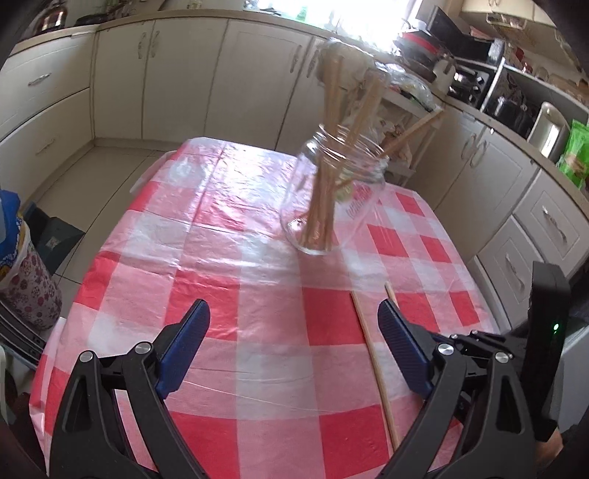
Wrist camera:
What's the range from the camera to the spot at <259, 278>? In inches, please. 7.6
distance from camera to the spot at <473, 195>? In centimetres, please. 70.3
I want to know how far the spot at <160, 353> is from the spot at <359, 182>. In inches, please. 6.8
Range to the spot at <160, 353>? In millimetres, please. 66
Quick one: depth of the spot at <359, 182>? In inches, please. 6.8
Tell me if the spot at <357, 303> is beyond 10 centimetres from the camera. Yes.
